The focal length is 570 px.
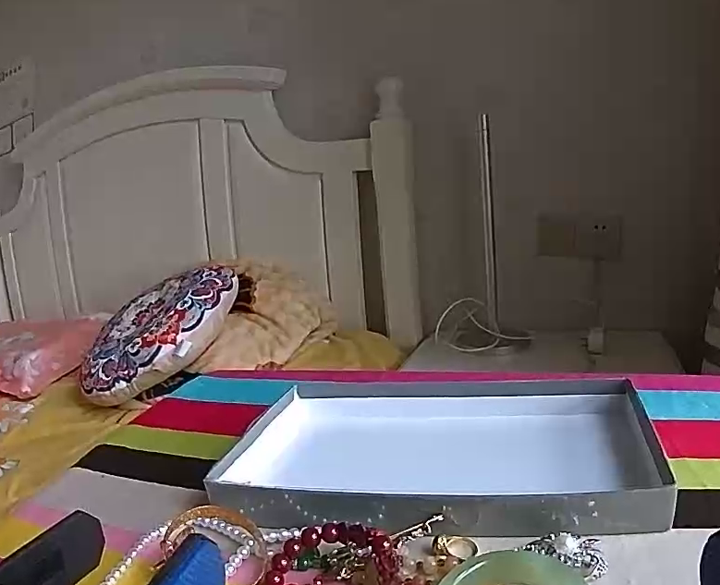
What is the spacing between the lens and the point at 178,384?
1057 millimetres

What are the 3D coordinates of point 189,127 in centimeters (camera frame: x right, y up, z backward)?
(-43.6, 41.7, -135.4)

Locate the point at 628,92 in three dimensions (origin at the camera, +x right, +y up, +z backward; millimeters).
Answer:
(523, 428, -1030)

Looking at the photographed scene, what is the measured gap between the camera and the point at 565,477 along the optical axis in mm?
352

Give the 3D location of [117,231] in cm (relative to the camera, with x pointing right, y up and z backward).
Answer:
(-68.1, 18.6, -149.8)

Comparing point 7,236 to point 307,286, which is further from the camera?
point 7,236

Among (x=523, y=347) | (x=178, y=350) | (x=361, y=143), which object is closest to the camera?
(x=178, y=350)

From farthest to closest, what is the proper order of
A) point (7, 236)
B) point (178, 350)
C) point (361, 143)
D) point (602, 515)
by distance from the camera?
point (7, 236), point (361, 143), point (178, 350), point (602, 515)

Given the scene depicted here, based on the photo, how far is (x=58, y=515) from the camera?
0.383 meters

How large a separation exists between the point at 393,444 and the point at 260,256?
3.210 feet

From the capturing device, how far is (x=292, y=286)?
4.124ft

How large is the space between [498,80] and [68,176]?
122.1 centimetres

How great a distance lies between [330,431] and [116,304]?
1278 millimetres

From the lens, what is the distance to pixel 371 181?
1.235m

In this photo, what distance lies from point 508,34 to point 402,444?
3.198 ft

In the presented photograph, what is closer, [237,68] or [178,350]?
[178,350]

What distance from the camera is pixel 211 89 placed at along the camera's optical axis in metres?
1.312

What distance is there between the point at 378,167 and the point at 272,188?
0.267 metres

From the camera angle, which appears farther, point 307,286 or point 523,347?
point 307,286

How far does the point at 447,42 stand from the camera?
1139 millimetres

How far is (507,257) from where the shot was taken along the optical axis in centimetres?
118.0

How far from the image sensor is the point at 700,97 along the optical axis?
97.5 centimetres

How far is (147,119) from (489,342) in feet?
3.396
